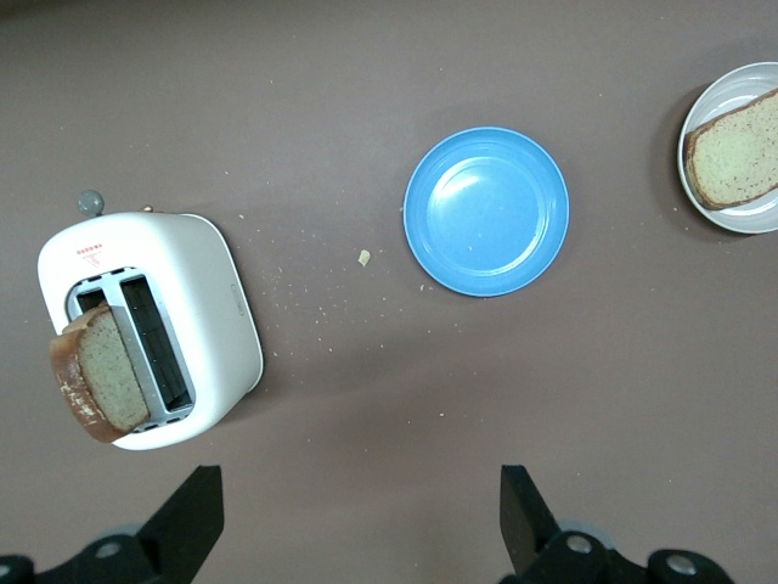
Q1. If someone said the camera shows the toaster on the gripper's right, would you agree or disagree?
A1. disagree

Q2. Scanning the camera image from right to left, does the toaster show up earlier than the gripper?
A2. no

